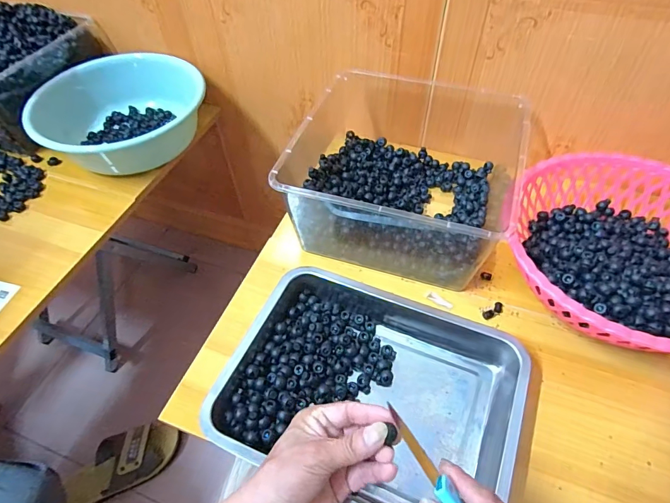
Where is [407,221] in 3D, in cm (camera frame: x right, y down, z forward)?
(11.3, -4.5, 63.3)

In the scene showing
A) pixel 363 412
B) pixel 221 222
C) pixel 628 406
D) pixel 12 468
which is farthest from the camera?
pixel 221 222

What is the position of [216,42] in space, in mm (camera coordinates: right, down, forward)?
(-221, -389, 777)

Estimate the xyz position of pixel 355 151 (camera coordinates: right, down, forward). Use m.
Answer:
(0.035, -0.167, 0.697)

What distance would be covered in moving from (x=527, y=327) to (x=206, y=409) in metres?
0.407

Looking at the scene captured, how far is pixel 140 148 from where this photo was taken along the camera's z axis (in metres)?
0.738

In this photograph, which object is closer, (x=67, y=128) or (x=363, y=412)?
(x=363, y=412)

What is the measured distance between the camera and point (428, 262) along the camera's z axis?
544 millimetres

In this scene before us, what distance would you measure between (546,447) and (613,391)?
11.5 centimetres

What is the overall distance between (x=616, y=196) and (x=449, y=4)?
367 millimetres

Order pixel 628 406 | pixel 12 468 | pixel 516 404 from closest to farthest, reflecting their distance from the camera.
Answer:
pixel 516 404, pixel 628 406, pixel 12 468

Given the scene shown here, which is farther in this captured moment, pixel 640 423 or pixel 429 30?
pixel 429 30

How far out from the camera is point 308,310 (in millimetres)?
541

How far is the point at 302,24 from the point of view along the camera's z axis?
69.1 centimetres

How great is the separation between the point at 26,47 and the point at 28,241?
0.396 meters

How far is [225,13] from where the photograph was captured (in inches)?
28.73

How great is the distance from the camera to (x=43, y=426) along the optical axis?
103.5 centimetres

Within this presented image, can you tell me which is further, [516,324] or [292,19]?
[292,19]

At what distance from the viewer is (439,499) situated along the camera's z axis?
29.2cm

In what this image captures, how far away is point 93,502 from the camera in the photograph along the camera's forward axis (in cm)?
82.1

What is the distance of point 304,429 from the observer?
0.336 meters

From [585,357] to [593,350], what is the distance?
16mm

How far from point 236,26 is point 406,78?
320mm
